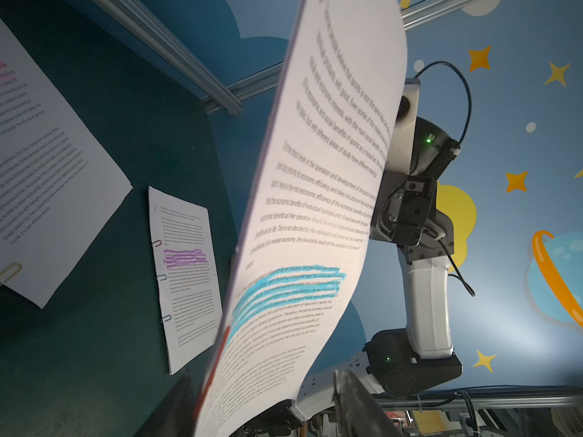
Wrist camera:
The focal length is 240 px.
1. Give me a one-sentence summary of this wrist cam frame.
A printed sheet with blue highlighter marks is held up close to the camera above a dark surface with other papers on it, with a robot arm and a blue space-themed wall behind.
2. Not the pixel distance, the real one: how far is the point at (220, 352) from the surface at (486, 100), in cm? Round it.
85 cm
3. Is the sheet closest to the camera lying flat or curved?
Curved, lifted up
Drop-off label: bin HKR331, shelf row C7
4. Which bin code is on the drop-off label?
HKR331
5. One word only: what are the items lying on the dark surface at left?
Papers
